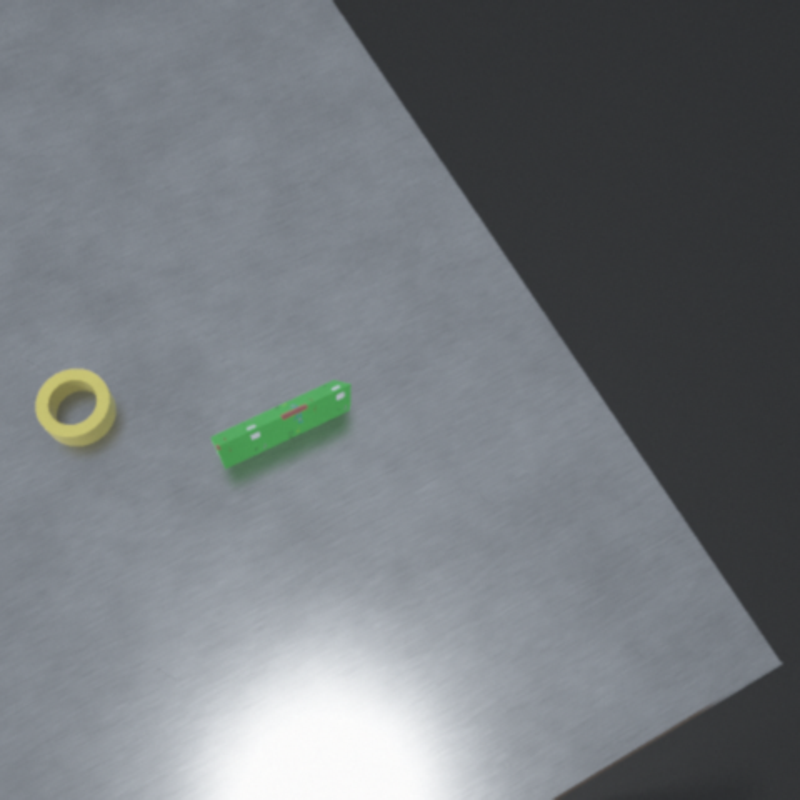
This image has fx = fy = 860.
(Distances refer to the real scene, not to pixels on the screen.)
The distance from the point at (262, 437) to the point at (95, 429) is 4.3 in.
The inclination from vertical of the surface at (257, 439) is 1°.
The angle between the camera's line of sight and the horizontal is 68°.
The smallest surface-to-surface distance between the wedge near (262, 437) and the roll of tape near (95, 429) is 2.6 in.
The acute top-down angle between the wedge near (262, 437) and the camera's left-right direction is 28°.
